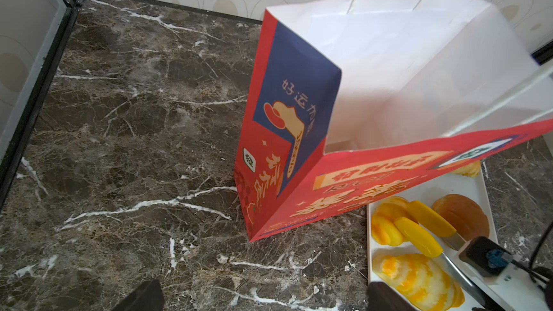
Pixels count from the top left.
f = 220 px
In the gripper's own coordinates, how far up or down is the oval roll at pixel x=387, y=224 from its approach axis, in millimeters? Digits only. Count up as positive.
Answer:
-156
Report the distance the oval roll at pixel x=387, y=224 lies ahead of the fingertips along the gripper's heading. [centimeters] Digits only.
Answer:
22.2
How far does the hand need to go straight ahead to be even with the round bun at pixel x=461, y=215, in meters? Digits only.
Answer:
0.239
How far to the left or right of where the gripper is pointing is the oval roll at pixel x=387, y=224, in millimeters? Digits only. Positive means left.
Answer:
-208
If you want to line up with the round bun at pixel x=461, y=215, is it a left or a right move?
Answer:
right
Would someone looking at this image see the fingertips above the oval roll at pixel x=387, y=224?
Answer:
no
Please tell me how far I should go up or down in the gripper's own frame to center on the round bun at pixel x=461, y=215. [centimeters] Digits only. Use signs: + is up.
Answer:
-15.1
